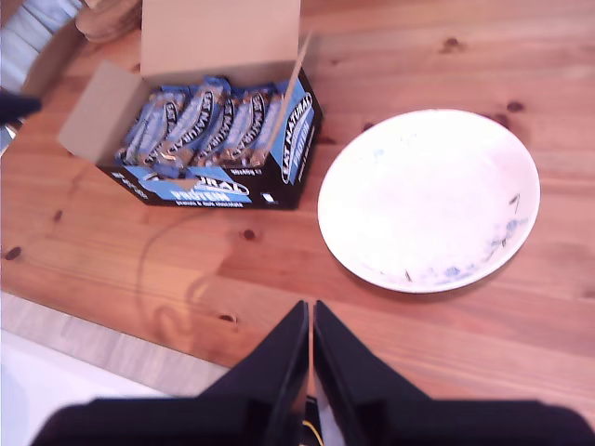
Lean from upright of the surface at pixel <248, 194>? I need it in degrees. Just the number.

2

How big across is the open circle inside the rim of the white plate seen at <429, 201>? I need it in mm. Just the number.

181

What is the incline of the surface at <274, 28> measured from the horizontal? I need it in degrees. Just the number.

26

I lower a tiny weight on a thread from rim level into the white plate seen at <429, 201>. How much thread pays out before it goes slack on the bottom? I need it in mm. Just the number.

29

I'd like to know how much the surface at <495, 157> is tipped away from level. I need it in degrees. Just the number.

49

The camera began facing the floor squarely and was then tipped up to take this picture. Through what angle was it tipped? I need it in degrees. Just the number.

37

